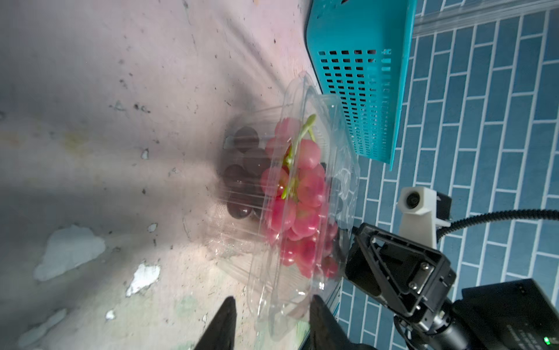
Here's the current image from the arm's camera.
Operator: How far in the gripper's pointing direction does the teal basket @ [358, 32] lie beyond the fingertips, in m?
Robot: 0.169 meters
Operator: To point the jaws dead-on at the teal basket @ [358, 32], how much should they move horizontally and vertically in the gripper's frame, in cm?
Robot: right: 8.2 centimeters, up: 12.8 centimeters
